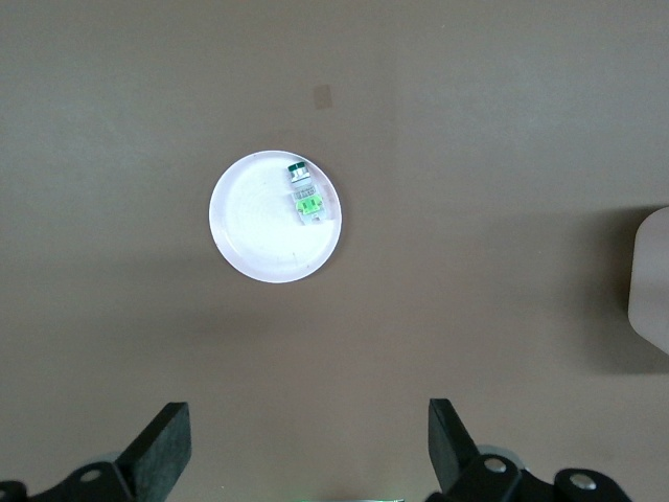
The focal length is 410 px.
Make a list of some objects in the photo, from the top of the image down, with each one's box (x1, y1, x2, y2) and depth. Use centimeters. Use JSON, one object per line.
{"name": "white round plate", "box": [209, 151, 342, 283], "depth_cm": 58.4}
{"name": "small clear bottle", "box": [287, 162, 327, 225], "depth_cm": 54.8}

